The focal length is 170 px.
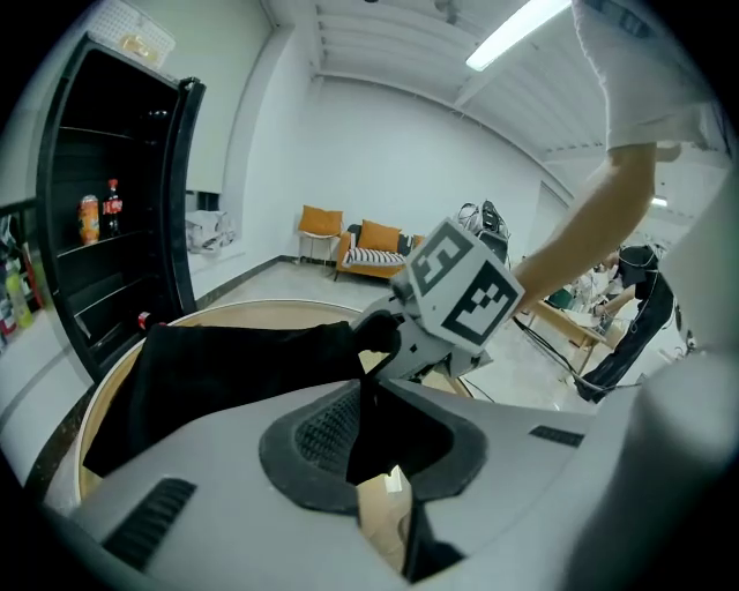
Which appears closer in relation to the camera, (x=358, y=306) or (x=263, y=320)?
(x=263, y=320)

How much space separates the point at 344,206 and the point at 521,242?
3.220m

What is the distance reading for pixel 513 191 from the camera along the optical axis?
7.374 feet

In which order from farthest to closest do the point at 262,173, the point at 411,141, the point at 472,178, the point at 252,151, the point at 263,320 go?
the point at 472,178
the point at 411,141
the point at 262,173
the point at 252,151
the point at 263,320

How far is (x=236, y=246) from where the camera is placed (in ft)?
3.954

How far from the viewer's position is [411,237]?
240.3cm

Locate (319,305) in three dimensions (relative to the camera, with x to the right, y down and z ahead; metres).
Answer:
(-0.136, 0.030, 0.450)

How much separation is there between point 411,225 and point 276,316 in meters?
2.363

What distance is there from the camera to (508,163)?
6.757 feet

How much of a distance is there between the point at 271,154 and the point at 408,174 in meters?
1.691

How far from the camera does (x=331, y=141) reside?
1798 mm

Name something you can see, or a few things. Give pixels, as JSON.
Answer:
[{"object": "black cabinet", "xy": [116, 231]}]

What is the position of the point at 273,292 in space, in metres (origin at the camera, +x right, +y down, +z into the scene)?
(-0.854, -0.012, 1.414)

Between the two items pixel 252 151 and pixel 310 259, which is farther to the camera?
pixel 310 259

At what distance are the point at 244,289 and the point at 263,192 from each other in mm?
959

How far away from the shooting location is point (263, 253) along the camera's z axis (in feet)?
5.698

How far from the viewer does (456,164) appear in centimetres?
206.3

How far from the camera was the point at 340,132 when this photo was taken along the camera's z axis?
176.4 centimetres
